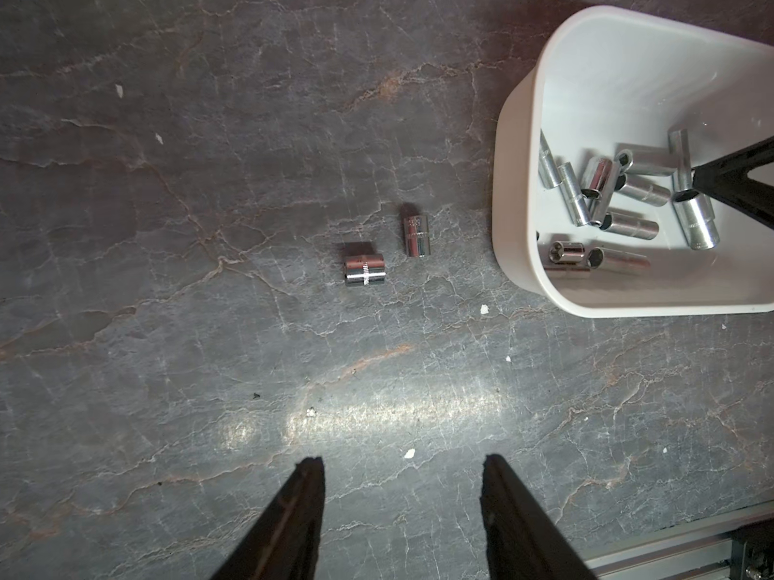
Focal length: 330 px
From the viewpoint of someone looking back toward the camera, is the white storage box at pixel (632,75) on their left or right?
left
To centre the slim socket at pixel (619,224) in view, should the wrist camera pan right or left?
right
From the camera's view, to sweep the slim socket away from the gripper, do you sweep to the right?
yes
